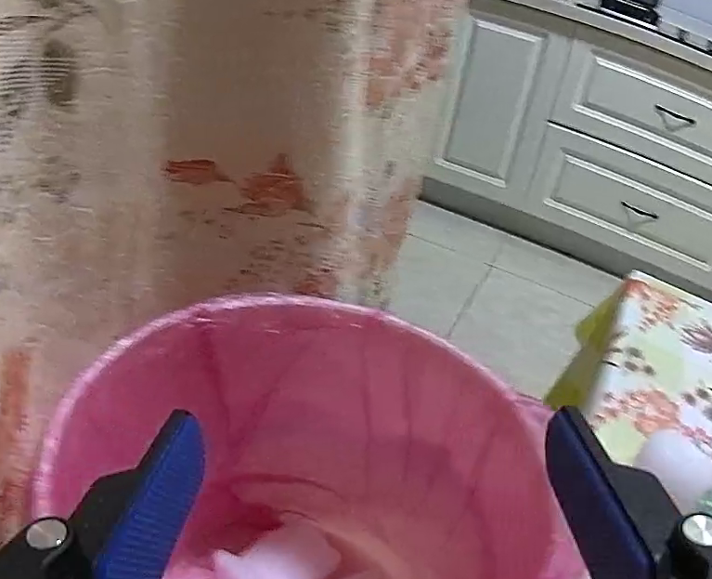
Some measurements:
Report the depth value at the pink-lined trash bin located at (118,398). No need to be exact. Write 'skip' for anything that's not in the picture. 278 mm
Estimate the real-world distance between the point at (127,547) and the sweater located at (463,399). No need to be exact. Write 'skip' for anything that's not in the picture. skip
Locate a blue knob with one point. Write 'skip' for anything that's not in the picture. skip
